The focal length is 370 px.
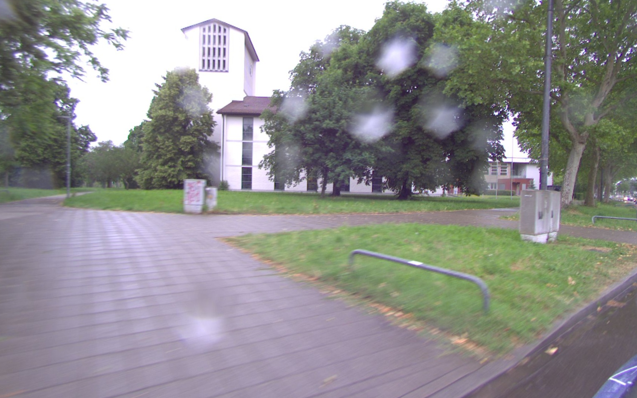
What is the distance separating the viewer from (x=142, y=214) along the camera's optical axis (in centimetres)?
1094

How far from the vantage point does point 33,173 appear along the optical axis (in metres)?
46.0

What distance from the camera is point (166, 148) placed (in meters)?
44.7

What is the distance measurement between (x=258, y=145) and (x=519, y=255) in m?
41.8

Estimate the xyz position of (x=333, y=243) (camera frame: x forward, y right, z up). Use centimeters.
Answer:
(721, 29, -83)

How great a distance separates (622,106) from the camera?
77.2 feet

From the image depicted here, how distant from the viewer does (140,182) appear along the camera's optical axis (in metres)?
45.2

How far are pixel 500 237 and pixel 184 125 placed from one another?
45.6 metres

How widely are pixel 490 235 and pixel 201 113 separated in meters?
45.2

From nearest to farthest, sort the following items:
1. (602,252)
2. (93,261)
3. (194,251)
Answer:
(93,261) → (194,251) → (602,252)

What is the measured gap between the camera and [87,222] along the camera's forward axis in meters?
8.73

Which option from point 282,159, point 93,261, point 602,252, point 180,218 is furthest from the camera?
point 282,159

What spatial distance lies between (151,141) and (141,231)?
42.3 m

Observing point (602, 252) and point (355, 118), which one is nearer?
point (602, 252)

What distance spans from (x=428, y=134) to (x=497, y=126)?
14.4 ft

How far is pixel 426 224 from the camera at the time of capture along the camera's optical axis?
10389 millimetres

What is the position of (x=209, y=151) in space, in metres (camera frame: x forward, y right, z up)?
(49.93, -14.56, 6.13)

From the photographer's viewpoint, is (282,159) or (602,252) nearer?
(602,252)

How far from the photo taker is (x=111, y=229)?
7.72 metres

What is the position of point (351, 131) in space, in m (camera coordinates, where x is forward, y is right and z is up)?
(20.26, 1.80, 3.53)

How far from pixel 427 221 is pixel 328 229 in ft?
15.4

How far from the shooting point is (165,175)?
44.1 m

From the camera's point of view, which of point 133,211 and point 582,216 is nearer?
point 133,211
